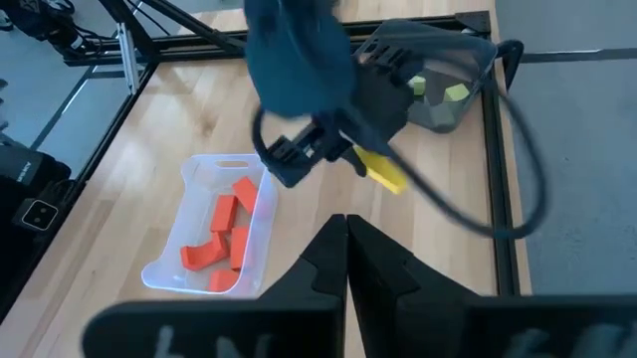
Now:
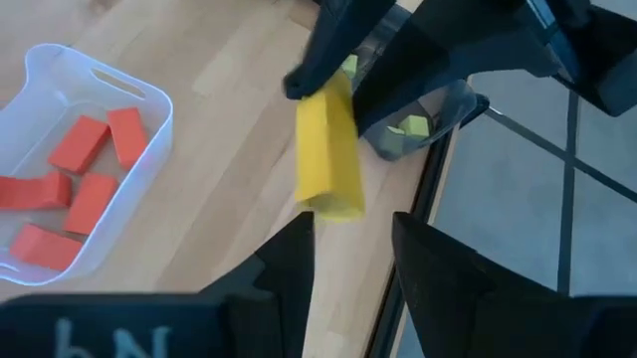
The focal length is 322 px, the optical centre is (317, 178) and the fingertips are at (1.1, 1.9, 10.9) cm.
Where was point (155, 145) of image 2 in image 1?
[264, 194]
